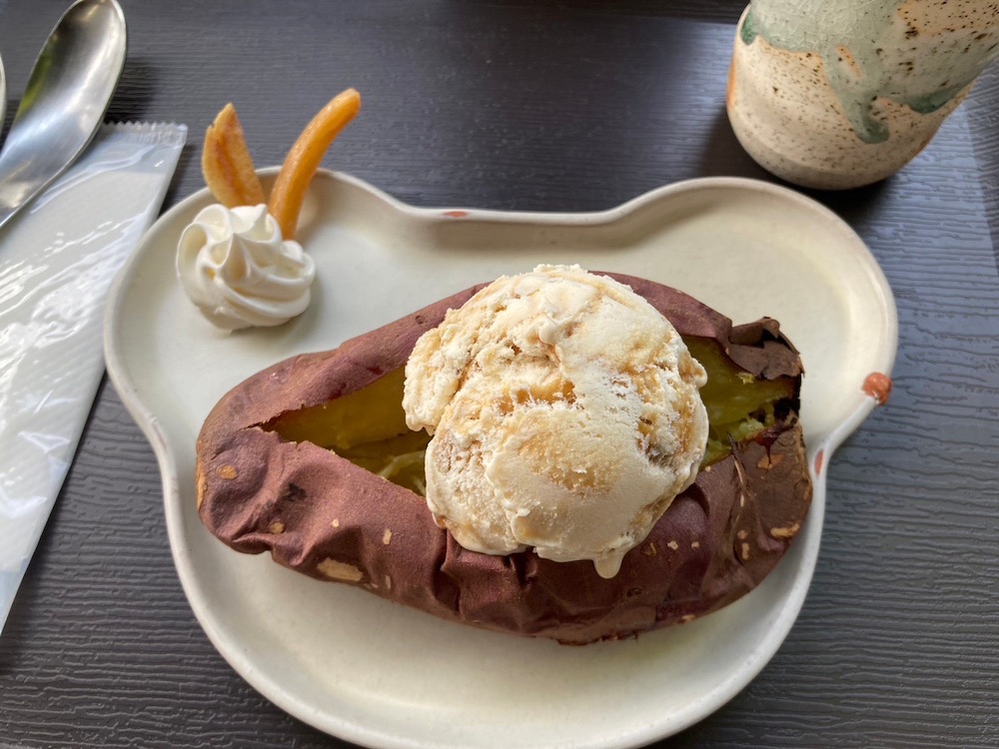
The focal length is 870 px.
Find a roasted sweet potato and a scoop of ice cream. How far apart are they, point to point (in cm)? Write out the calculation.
Roasted sweet potato: pixel (397, 543), depth ≈ 19.8 cm
Scoop of ice cream: pixel (555, 415), depth ≈ 18.1 cm
Offset in the image plane ≈ 4.6 cm
Depth offset = 19.8 - 18.1 = 1.7 cm
Distance = sqrt(offset in the image plane^2 + depth offset^2) = sqrt(4.6^2 + 1.7^2) = 4.9 cm
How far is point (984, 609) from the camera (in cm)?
23.6
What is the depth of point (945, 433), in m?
0.259
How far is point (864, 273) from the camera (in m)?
0.262
